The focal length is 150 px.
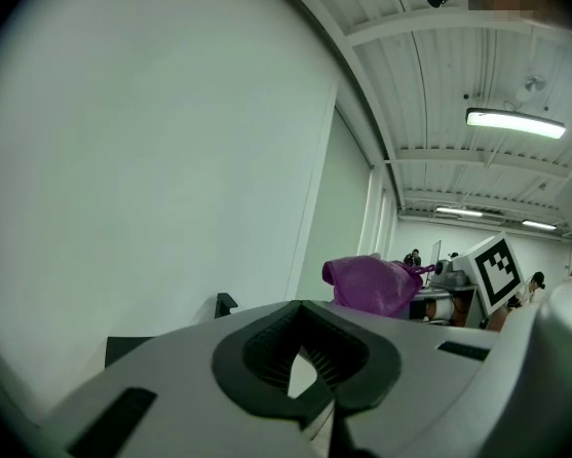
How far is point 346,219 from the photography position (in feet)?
5.71

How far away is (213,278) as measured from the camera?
1.843 ft

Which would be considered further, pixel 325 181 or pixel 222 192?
pixel 325 181

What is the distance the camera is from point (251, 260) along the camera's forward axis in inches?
26.57

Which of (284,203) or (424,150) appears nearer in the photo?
(284,203)

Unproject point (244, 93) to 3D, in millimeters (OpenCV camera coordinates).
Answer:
(-183, -563, 520)

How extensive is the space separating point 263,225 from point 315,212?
0.70 meters

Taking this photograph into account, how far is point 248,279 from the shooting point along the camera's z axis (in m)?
0.68

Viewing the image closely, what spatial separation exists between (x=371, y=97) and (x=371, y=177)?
129.2 centimetres

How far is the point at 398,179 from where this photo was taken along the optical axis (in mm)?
2490

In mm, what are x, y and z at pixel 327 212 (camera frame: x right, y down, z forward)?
(386, -161, 1419)

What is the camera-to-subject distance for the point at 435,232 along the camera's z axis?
351.3cm

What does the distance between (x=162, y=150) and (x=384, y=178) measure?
3.10m

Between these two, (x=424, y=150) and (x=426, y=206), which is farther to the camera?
(x=426, y=206)

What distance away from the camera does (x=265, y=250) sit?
72.5cm

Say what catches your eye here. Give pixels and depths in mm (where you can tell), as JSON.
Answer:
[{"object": "cloth", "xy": [371, 283]}, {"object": "faucet", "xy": [224, 304], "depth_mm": 520}]

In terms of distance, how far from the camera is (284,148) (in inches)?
28.25
